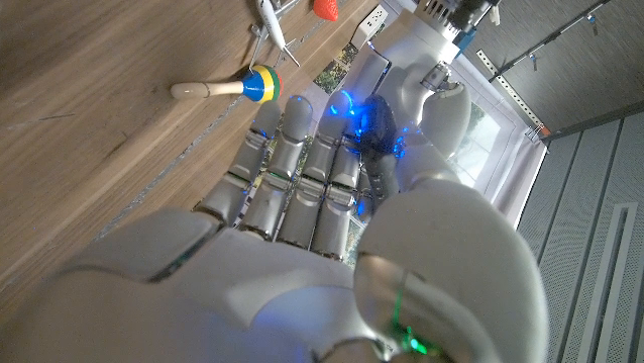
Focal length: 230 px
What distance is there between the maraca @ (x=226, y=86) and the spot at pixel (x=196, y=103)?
roughly 5 cm

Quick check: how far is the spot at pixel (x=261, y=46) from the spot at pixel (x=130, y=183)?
roughly 25 cm

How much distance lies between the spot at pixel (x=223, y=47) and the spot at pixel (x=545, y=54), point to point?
roughly 199 cm

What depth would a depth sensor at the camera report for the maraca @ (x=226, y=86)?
roughly 31 cm

